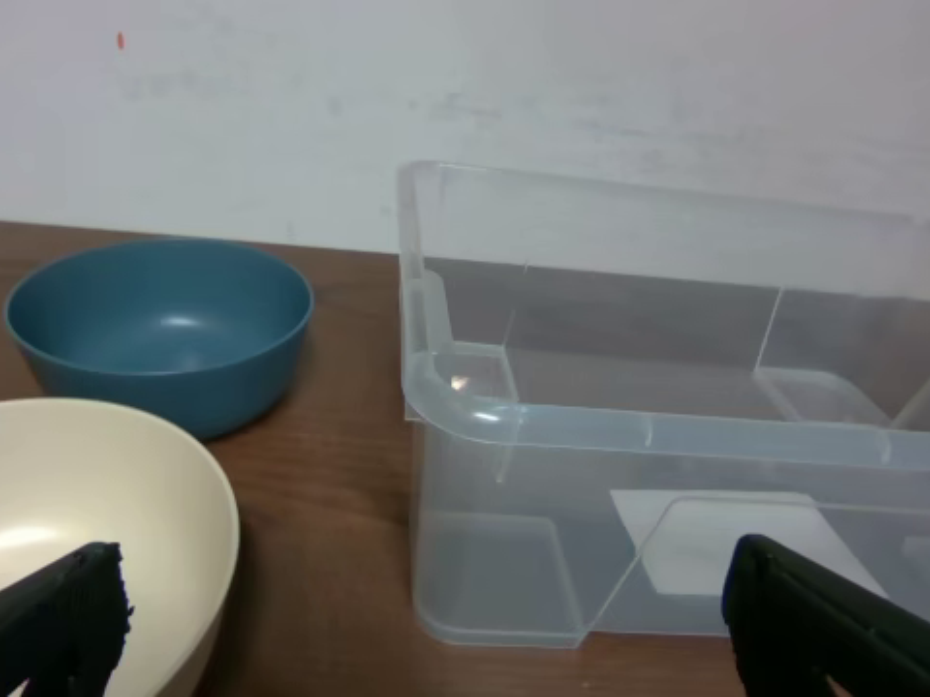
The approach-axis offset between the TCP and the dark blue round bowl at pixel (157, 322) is 12.8 inches.
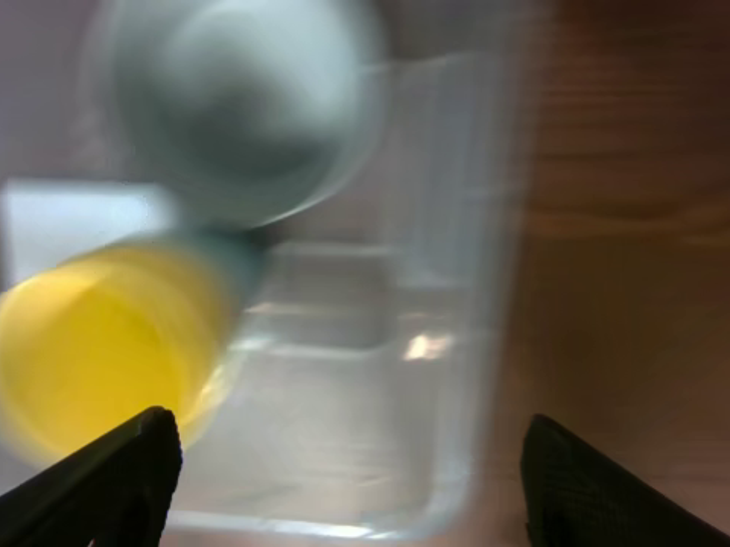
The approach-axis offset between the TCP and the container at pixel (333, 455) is 7.2 inches.
